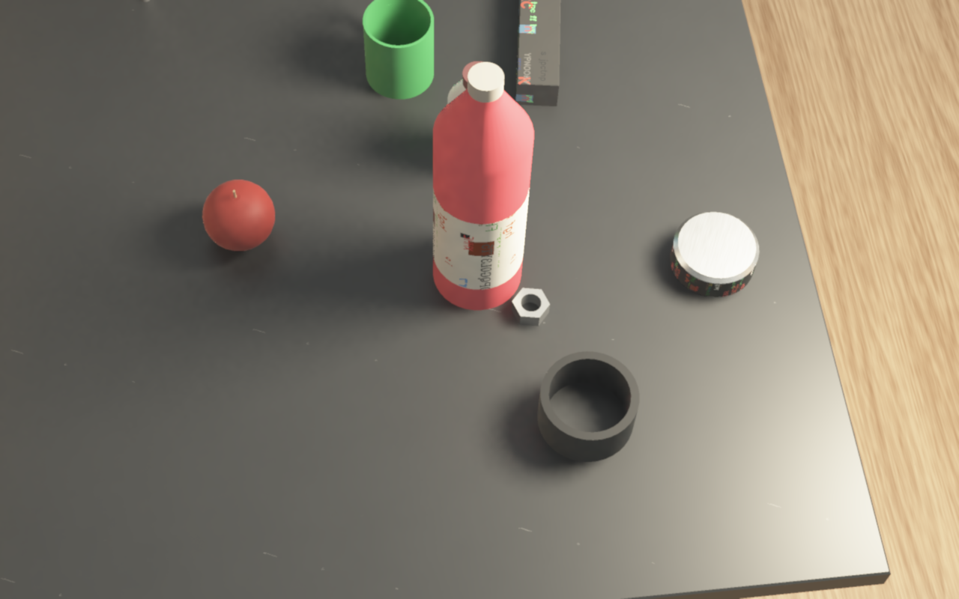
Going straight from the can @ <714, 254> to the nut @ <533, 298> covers 0.18m.
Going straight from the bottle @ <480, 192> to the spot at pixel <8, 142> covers 0.56m.
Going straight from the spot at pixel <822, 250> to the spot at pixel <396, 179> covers 1.10m.
